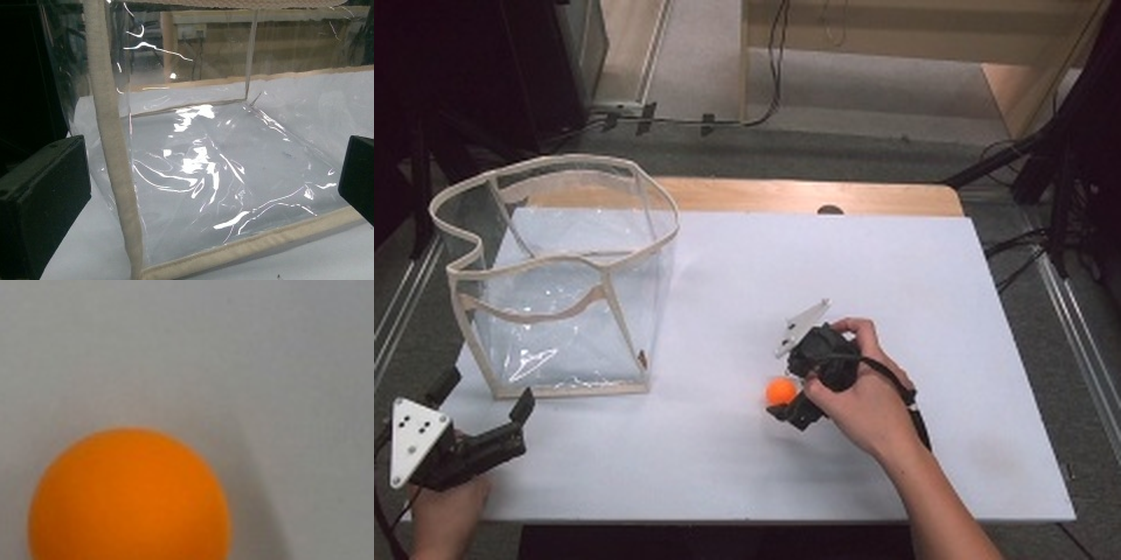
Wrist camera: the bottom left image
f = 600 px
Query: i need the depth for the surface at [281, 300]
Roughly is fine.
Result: about 16 cm
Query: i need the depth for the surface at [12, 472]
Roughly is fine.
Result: about 14 cm
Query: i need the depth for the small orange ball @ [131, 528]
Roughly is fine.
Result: about 11 cm
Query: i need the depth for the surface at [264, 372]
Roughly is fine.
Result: about 15 cm
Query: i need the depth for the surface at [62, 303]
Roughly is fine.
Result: about 15 cm
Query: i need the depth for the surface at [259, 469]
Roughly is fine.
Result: about 15 cm
